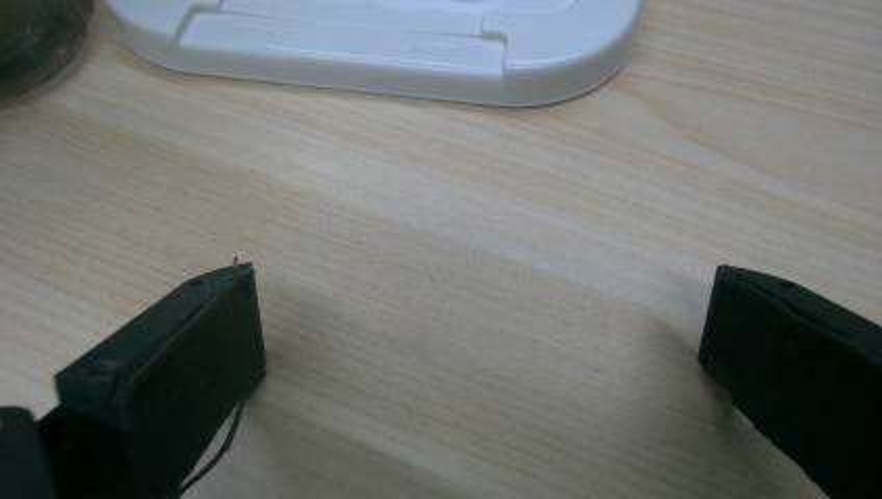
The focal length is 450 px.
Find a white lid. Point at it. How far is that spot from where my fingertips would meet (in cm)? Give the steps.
Where the fingertips would meet: pixel (476, 275), depth ≈ 11.2 cm
White lid: pixel (396, 40), depth ≈ 12.9 cm
Ahead = object depth - fingertip depth = 12.9 - 11.2 = 1.7 cm
Right of the fingertips ≈ -2.1 cm
Down from the fingertips ≈ -6.6 cm
Straight-line distance = √(ahead² + right² + down²) = √(1.7² + (-2.1)² + (-6.6)²) = 7.1 cm
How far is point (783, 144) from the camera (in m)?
0.12
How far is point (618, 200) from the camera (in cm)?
11.6
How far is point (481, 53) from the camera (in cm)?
12.5
